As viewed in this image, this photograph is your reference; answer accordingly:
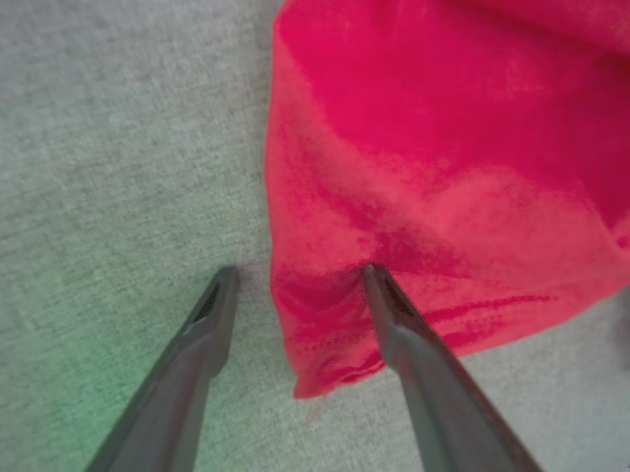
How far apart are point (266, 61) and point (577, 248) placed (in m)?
0.123

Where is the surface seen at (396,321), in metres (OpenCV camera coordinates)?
(0.019, 0.021, 0.079)

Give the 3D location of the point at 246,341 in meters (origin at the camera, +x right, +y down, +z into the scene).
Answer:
(-0.021, 0.033, 0.100)

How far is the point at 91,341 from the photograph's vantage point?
3.46 inches

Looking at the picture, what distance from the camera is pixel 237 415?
0.338 ft

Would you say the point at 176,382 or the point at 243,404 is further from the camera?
the point at 243,404

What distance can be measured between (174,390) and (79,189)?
0.190 ft

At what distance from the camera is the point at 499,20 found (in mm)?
94

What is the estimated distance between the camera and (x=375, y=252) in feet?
0.335

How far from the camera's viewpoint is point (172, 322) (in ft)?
0.302

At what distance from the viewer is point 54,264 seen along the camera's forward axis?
3.27 inches

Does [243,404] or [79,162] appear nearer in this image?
[79,162]

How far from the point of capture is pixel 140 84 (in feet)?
0.270

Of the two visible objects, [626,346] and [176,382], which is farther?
[626,346]

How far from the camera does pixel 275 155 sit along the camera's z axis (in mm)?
91

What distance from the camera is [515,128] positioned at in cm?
10.6

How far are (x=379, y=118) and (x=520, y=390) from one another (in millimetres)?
129

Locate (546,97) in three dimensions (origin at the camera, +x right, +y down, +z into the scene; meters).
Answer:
(0.076, -0.046, 0.105)

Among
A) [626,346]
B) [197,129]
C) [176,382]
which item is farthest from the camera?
[626,346]

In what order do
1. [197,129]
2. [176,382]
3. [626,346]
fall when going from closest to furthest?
[176,382] → [197,129] → [626,346]

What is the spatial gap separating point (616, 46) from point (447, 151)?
68 millimetres

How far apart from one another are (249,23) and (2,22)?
0.209 ft

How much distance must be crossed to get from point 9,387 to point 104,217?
56 millimetres
